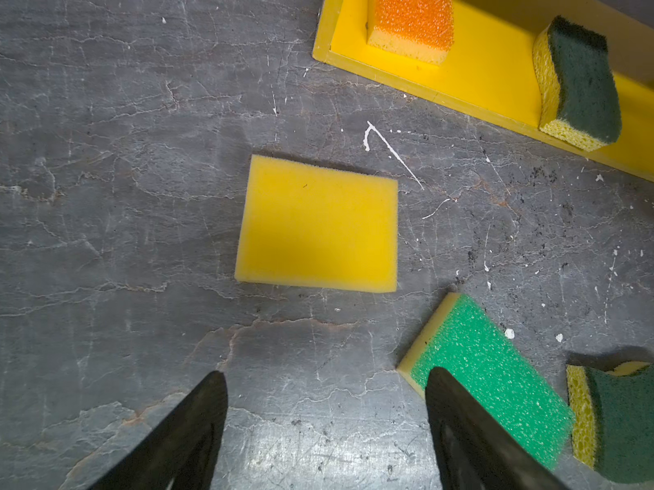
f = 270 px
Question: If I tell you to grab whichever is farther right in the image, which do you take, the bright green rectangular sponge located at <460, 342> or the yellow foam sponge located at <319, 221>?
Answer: The bright green rectangular sponge.

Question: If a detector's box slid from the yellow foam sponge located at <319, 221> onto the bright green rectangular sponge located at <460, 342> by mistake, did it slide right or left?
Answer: Right.

